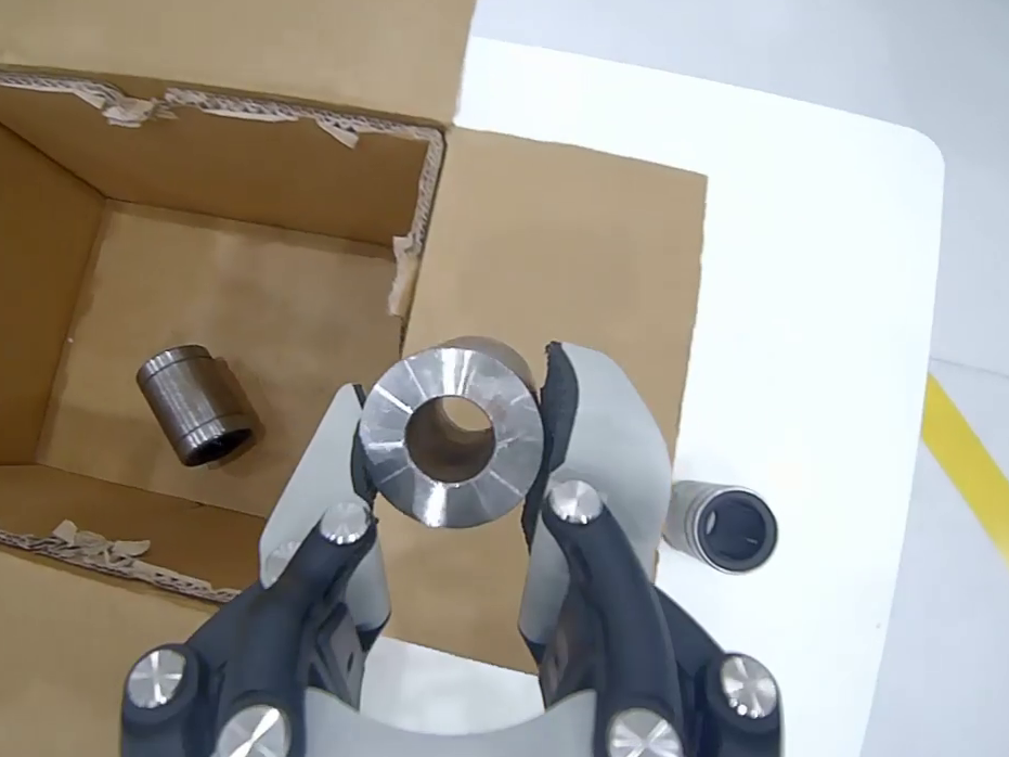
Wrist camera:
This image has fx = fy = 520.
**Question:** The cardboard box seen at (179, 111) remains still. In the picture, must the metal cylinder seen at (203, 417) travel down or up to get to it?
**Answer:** up

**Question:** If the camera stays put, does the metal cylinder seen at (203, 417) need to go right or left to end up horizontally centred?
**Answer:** right

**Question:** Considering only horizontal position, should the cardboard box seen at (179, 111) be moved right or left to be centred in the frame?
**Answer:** right

